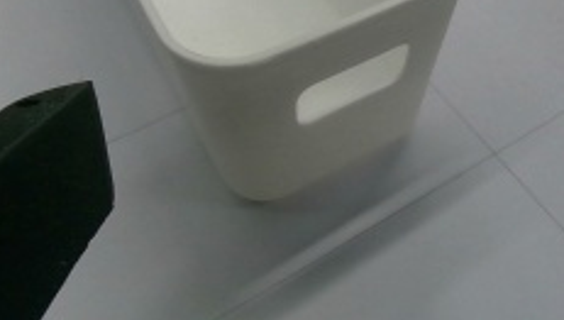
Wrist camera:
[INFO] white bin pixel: (x=303, y=13)
